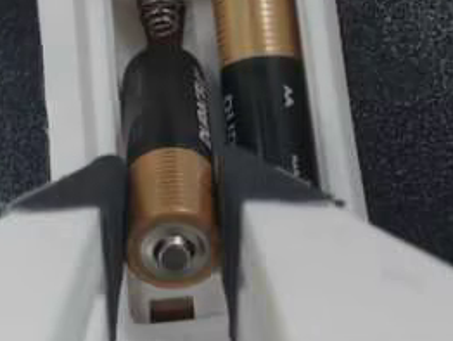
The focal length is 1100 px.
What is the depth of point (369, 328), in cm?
7.1
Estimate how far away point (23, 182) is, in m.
0.20
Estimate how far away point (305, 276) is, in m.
0.08
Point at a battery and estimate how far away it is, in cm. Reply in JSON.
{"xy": [265, 96], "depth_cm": 17.4}
